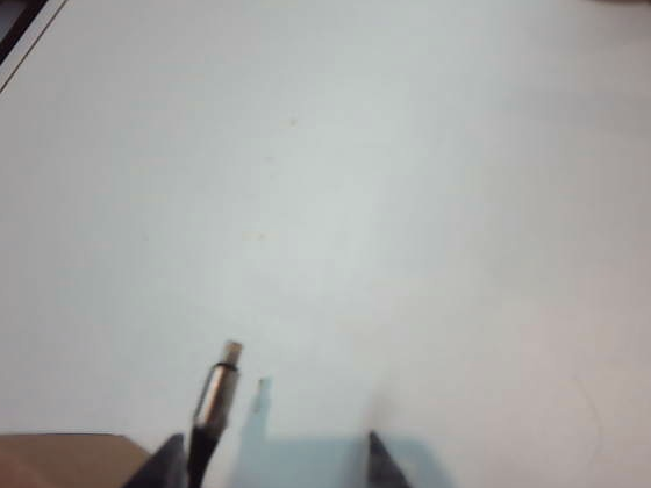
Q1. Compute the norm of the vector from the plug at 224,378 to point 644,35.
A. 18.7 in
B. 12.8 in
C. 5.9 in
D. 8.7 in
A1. D

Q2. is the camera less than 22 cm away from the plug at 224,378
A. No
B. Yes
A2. B

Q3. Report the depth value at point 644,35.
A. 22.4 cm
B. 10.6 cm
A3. A

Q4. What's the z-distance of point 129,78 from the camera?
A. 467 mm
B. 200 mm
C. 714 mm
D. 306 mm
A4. D

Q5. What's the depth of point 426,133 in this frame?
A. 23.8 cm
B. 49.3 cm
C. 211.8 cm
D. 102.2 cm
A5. A

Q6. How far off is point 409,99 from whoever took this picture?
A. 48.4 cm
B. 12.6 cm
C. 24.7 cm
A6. C

